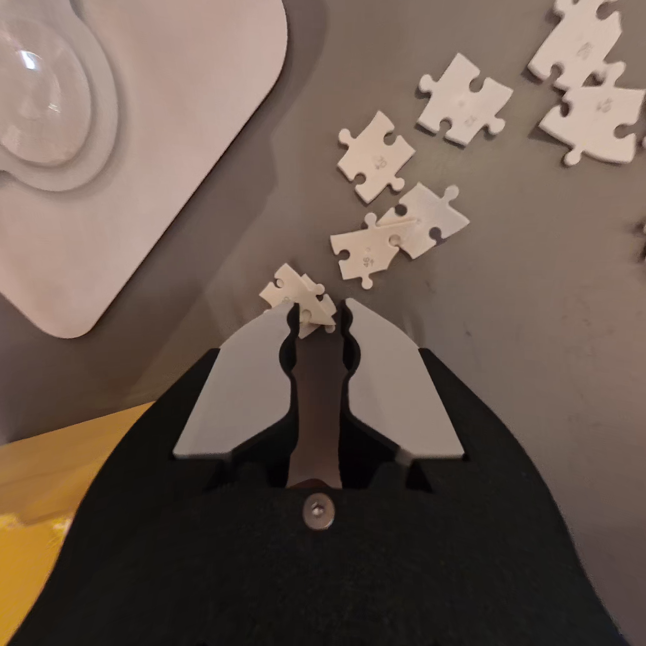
estimated depth of point (135, 274):
16.0 cm
camera range to point (81, 358):
17.9 cm
point (514, 96) depth (from camera):
11.6 cm
point (248, 305) camera range:
15.4 cm
Euclidean distance point (188, 93) to point (81, 358):
17.1 cm
larger camera distance point (188, 93) or point (409, 550):
Point (188, 93)
distance from camera to point (302, 152):
13.3 cm
